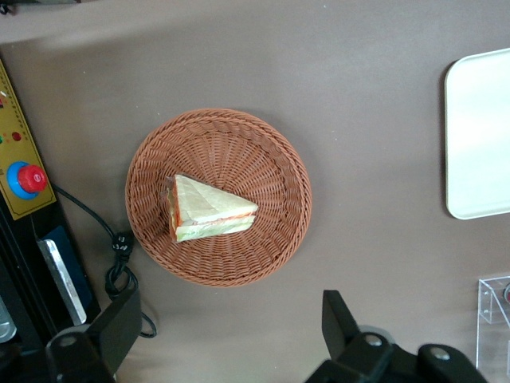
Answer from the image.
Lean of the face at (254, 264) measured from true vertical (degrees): 32°
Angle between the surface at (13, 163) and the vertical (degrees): 5°
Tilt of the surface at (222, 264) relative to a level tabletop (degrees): 54°
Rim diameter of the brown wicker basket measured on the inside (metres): 0.273 m
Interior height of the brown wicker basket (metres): 0.043 m
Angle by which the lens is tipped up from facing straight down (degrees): 16°
